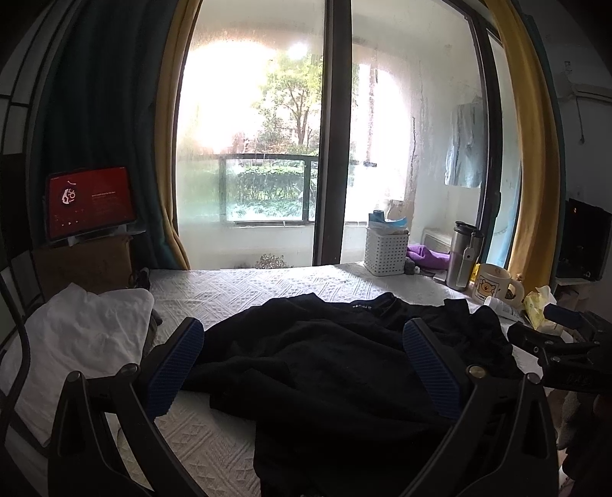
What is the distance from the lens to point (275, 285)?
0.54m

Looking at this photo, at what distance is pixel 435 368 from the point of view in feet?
0.24

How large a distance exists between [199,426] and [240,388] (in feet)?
0.24

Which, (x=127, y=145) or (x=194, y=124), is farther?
(x=194, y=124)

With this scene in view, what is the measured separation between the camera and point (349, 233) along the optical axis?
0.73 m

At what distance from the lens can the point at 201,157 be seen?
547mm

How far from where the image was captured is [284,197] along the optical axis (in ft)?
2.21

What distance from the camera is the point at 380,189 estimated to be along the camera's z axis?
704mm

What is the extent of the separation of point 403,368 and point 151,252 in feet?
1.98

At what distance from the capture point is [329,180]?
636 millimetres

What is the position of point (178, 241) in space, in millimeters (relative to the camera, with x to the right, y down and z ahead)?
(-322, -30, 545)

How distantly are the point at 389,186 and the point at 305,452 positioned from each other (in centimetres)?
73.6

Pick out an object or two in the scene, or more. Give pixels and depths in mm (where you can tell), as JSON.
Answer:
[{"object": "folded white garment", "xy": [84, 336]}, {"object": "red-screened tablet", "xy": [89, 203]}, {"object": "crumpled black garment", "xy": [325, 363], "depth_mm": 301}, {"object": "white quilted table", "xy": [244, 287], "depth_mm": 522}]

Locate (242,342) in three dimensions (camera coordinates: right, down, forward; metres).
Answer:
(-0.091, 0.132, 0.322)

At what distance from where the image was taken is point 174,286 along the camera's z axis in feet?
1.58

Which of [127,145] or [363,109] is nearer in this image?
[127,145]

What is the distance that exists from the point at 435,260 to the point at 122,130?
86.4 cm

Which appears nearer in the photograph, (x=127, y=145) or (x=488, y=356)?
(x=488, y=356)
